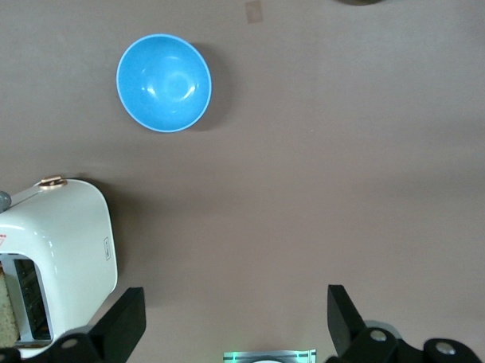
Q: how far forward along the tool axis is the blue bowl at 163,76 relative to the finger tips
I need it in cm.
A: 33.7 cm.
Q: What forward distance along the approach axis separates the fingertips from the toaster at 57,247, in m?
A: 0.243 m.
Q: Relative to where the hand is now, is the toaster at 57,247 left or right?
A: Left.
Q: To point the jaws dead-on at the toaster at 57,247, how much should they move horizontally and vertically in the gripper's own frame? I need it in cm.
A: Left by 25.9 cm, down by 5.7 cm.
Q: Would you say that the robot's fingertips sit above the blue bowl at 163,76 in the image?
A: No.
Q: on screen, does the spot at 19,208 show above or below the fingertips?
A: Above.
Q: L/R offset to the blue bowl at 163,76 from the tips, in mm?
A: Left by 138 mm.
